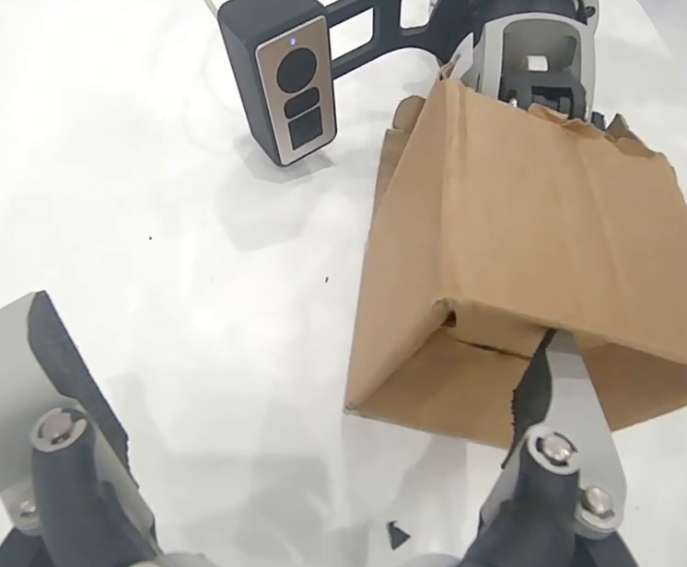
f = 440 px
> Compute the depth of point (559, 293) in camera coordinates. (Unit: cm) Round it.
11 cm
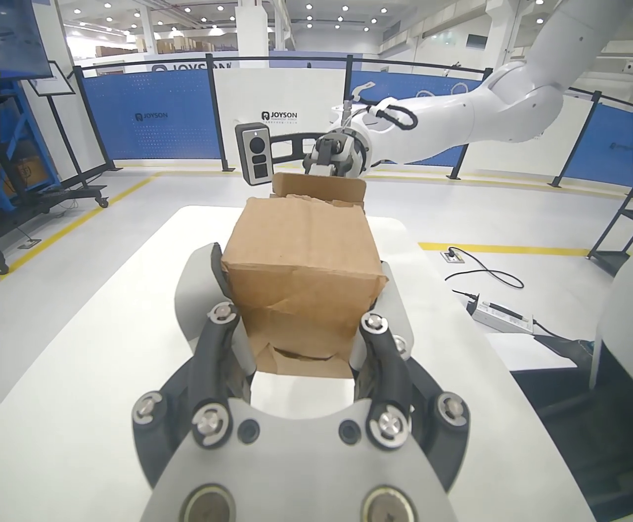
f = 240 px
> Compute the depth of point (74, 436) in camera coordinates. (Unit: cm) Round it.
21 cm
